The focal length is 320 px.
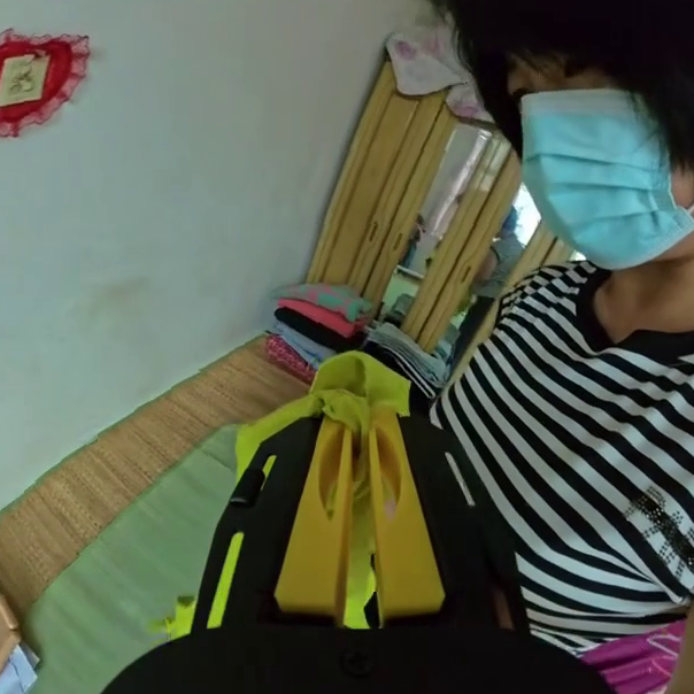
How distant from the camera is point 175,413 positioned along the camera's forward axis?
1171mm

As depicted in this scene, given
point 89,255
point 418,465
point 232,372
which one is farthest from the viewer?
point 232,372

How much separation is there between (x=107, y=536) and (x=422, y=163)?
204.4 cm

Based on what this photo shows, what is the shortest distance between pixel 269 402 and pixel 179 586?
0.84m

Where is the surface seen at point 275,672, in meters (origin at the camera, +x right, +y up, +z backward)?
(-0.013, -0.052, -0.034)

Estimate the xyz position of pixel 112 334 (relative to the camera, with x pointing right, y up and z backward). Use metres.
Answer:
(-0.739, 0.073, -0.879)

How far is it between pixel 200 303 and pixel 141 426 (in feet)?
1.73

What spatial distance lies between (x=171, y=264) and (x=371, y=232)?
1095 mm

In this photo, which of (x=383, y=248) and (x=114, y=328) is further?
(x=383, y=248)

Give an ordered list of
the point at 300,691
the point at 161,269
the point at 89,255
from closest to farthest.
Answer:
the point at 300,691
the point at 89,255
the point at 161,269

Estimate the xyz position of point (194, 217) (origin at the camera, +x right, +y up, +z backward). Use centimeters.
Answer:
(-49.5, 44.4, -98.3)

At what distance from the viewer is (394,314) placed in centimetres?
199.5

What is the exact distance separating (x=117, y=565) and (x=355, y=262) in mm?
1748

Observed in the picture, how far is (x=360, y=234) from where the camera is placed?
70.02 inches

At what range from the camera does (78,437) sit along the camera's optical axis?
2.831 ft

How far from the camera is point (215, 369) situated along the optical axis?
1473 millimetres

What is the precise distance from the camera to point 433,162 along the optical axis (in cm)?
154.4

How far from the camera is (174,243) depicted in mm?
959

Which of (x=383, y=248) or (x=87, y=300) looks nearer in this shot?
(x=87, y=300)

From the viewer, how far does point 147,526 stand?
2.495 feet

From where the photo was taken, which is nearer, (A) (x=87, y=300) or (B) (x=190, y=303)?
(A) (x=87, y=300)

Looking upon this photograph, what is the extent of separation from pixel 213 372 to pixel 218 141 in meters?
0.97

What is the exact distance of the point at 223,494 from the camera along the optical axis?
94.6 cm
